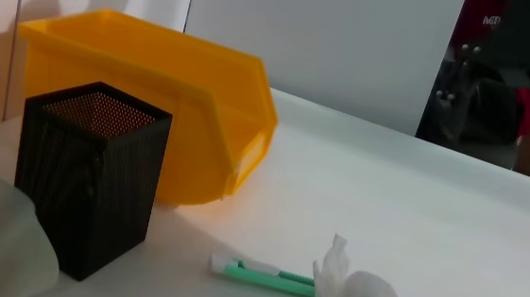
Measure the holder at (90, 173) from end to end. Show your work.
Real size: about 13.6 cm
Edges: (62, 272), (104, 84)
Size in the image = sqrt((104 - 62)^2 + (272 - 84)^2) = 193 px
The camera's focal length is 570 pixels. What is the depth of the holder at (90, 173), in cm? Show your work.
Distance from the camera = focal length * real size / size in the image = 570 * 13.6 / 193 = 40.2 cm
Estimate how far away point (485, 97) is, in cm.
201.1
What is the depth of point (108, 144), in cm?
35.8
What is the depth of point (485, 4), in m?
2.315
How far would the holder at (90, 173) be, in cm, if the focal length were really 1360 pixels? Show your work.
Distance from the camera = focal length * real size / size in the image = 1360 * 13.6 / 193 = 95.8 cm
